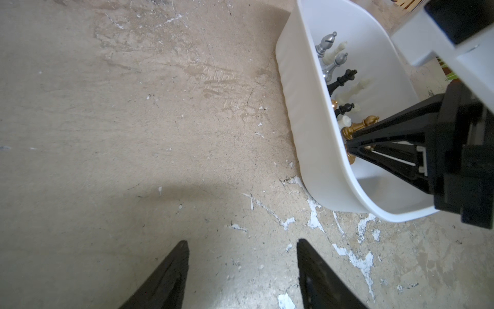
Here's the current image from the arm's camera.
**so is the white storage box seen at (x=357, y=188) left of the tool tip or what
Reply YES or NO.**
NO

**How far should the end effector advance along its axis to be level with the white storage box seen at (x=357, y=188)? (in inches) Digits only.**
1.5

